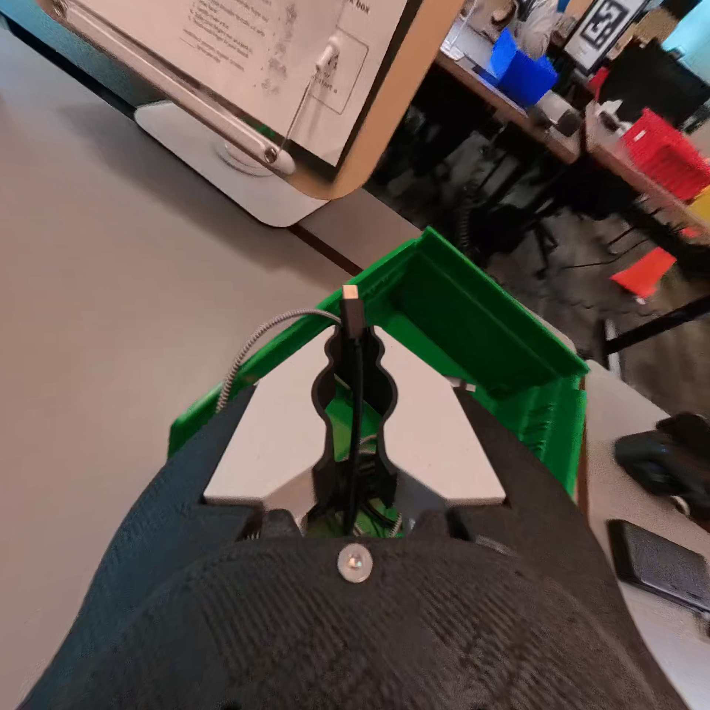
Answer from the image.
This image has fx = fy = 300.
**Tell me the distance from the viewpoint to point x=482, y=33. (Unit: inches)**
roughly 53.6 in

**Tell me the distance from the viewpoint to the green bin @ x=460, y=307. (Unit: inches)**
roughly 12.7 in

**Tell me the distance from the viewpoint to point x=168, y=578. (Unit: inches)**
roughly 2.0 in

